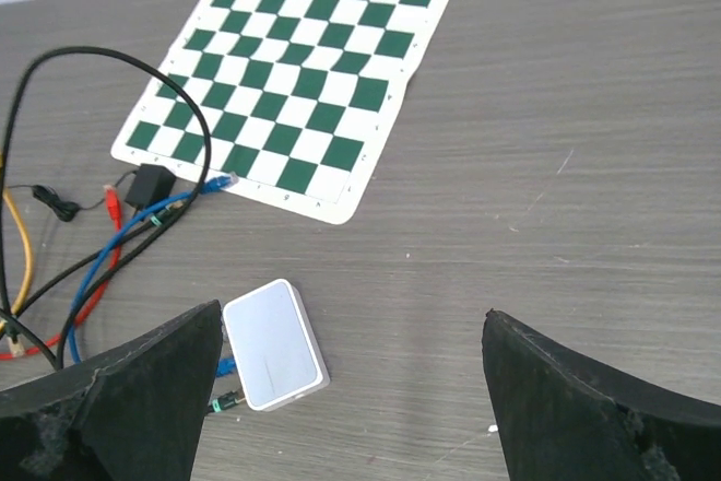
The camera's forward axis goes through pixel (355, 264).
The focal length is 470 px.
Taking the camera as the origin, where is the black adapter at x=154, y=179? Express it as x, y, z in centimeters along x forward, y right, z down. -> (51.0, -21.8, -9.1)
